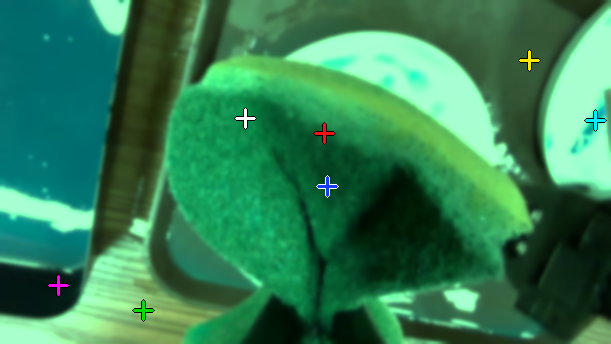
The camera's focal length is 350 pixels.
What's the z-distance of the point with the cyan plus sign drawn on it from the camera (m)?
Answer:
0.256 m
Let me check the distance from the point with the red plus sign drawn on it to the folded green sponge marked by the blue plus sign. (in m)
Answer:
0.011 m
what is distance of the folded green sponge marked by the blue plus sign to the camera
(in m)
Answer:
0.068 m
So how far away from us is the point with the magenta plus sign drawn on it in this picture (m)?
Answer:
0.238 m
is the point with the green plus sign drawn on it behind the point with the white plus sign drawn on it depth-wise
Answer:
yes
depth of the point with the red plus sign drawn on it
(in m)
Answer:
0.066 m
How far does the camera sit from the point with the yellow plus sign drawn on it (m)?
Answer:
0.243 m
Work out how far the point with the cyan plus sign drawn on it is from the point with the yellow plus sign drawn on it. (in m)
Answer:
0.075 m
